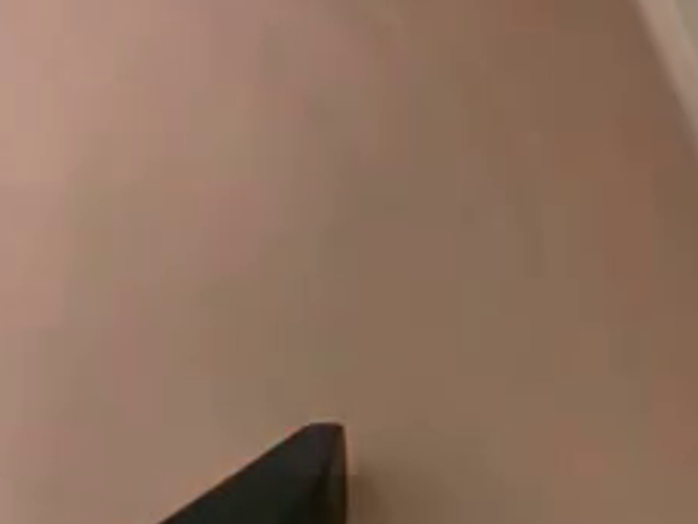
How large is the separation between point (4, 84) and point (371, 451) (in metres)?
0.064

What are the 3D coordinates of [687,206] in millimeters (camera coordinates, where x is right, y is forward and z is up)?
(30, 86, 5)

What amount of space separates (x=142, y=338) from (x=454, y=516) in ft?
0.143

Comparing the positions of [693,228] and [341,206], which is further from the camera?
[341,206]

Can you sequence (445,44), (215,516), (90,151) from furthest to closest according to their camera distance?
(90,151)
(445,44)
(215,516)

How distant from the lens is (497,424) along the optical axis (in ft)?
0.346

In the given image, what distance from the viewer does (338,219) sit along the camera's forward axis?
115 millimetres

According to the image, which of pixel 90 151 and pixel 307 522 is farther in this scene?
pixel 90 151

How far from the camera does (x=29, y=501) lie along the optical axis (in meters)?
0.128

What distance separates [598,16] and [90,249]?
0.068 meters

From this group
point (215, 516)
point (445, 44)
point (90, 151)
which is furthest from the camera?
point (90, 151)

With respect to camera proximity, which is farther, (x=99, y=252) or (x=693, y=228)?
(x=99, y=252)

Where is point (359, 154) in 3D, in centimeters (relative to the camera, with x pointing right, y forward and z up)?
(0.2, 11.3, 1.2)

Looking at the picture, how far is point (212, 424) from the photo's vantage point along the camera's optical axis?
0.120 m

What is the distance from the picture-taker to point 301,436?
0.327 feet

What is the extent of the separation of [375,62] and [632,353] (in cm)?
4.3

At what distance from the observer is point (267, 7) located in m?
0.116

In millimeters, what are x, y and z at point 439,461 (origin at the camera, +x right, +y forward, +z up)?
(10, 110, -22)

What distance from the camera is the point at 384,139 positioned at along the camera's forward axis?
111 millimetres

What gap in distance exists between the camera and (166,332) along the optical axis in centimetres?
12.3

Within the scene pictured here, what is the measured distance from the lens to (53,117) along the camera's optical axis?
12.6 cm
